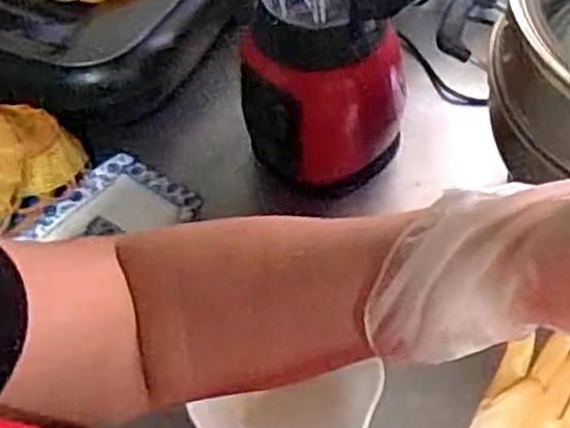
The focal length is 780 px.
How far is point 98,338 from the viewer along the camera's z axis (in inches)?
15.06

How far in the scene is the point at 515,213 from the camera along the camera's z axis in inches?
12.71

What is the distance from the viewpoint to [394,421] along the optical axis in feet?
2.540

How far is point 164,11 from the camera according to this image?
2.994 ft

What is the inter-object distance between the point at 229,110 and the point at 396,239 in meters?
0.617

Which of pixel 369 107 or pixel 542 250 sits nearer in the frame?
pixel 542 250

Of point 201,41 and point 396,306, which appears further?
point 201,41

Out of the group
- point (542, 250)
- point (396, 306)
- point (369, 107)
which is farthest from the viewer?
point (369, 107)

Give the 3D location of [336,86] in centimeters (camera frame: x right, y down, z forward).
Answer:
(5.6, -13.5, 81.4)

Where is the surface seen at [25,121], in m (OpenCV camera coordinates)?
(-0.281, -0.105, 0.904)

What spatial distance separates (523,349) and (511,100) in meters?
0.243

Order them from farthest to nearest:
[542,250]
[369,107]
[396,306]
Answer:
[369,107]
[396,306]
[542,250]

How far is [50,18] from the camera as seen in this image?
914 millimetres

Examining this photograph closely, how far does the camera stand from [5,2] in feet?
3.071

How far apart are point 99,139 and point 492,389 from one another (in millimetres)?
541

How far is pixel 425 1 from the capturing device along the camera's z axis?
3.710ft

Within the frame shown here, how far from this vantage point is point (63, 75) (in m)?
0.901

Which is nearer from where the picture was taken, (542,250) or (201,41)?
(542,250)

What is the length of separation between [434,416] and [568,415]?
5.04 inches

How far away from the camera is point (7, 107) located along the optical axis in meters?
0.917

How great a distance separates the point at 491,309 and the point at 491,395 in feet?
1.353

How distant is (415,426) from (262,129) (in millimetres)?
357

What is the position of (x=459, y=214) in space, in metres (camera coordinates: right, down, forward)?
(0.078, 0.000, 0.338)
